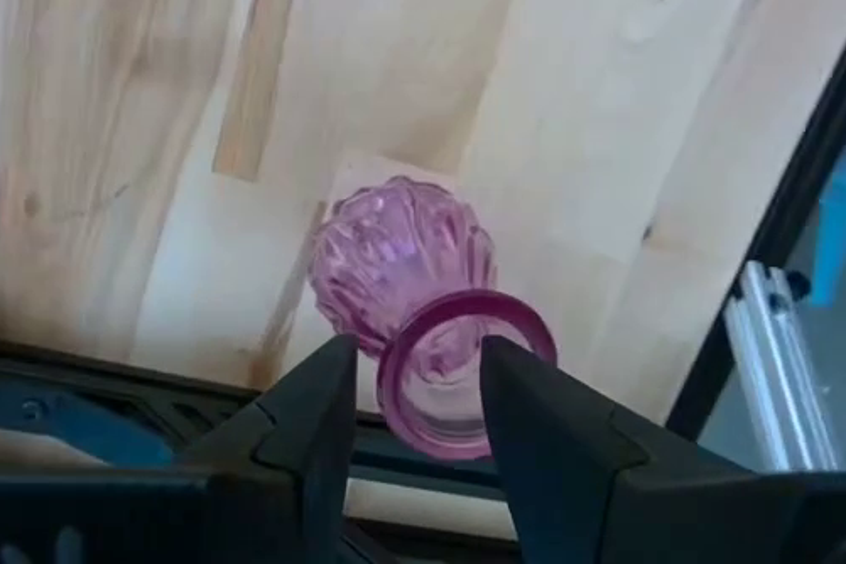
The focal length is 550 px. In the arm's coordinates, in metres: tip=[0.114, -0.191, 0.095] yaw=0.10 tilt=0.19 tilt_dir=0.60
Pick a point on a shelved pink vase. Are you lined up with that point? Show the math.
Shelved pink vase: at (401, 269)
Where the gripper would land: (424, 355)
Error right in the picture ≈ 0.001 m
Error up in the picture ≈ 0.010 m
Picture right, in the arm's axes = (cos(yaw), sin(yaw)) = (cos(0.10), sin(0.10)) = (0.995, 0.100)
Picture up, in the arm's axes = (-sin(yaw), cos(yaw)) = (-0.100, 0.995)
Move = error right * picture right + error up * picture up = 0.001 * (0.995, 0.100) + 0.010 * (-0.100, 0.995) = (0.000, 0.010) m
Target = tip + move = (0.114, -0.191) + (0.000, 0.010) = (0.114, -0.181) m
Distance to move = sqrt(0.000^2 + 0.010^2) = 0.010 m
Lined up (within 0.02 m)? 0.010 < 0.02, so yes
